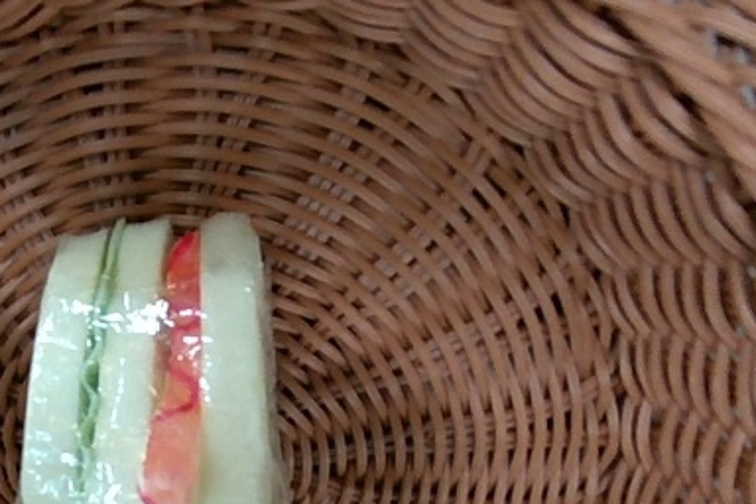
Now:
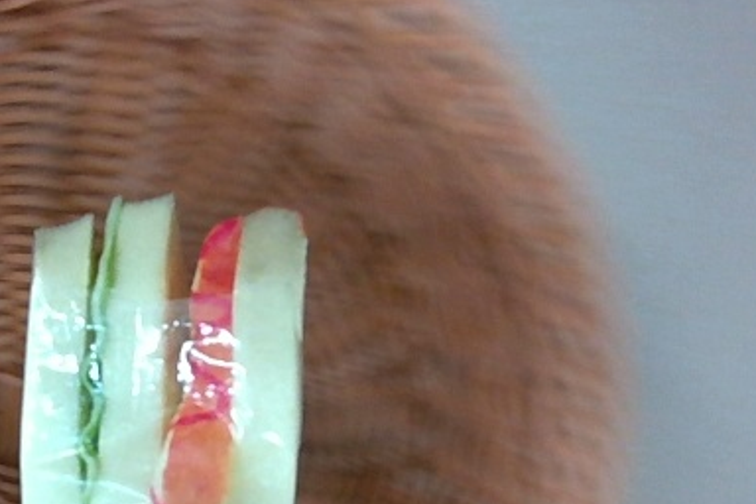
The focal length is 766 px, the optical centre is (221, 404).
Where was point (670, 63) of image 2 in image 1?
out of view
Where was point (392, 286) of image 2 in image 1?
[595, 328]
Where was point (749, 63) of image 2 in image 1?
out of view
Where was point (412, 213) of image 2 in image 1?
[647, 258]
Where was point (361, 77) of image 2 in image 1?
[634, 112]
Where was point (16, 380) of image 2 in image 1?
hidden
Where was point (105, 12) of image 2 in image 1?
[303, 11]
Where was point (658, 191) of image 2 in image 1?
out of view
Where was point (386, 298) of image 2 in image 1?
[585, 340]
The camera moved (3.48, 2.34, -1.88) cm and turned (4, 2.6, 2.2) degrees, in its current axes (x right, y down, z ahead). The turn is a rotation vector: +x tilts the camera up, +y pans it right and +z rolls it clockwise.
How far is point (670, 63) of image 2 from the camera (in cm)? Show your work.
In image 1: out of view, so can't triangulate
Depth by eye: about 19.0 cm
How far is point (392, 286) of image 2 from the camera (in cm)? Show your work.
In image 1: (595, 328)
Lens distortion: small
With the camera's turn undone = (595, 328) rotated by (-4, -2.6, -2.2) degrees = (549, 369)
Shift in x = 549 - 392 = 157 px
Pixels from centre = 549 - 221 = 328 px
Depth = (focal length * move right - pixels from centre * move ahead) / shift = (766 * 3.48 - 328 * (-1.88)) / 157 = (2665.68 - (-616.64)) / 157 = 3282.32 / 157 = 20.9 cm
